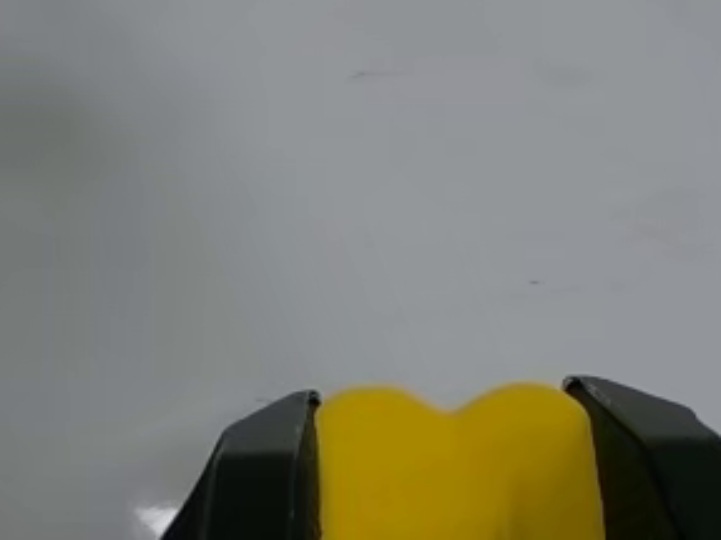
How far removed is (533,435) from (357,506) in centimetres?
1.8

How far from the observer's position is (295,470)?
8.3 centimetres

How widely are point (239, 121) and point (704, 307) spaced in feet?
0.219

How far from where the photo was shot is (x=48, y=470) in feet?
0.361

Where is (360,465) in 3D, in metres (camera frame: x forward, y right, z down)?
(0.093, 0.000, 0.019)

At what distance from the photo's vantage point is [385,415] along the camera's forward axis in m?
0.096

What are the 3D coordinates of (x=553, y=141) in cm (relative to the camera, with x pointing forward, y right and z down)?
(13.8, 2.7, -1.7)

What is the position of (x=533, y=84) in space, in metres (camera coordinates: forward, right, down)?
(0.145, 0.025, -0.026)

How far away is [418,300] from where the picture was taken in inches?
4.87

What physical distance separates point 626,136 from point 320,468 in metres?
0.072

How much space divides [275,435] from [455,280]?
4.2 centimetres

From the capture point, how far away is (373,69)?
0.479ft

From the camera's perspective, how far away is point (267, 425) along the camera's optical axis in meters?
0.095

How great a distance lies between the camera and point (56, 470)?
0.110 m

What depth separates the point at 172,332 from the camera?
0.120 m

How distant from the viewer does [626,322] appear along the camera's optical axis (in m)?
0.122

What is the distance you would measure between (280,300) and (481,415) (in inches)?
1.43
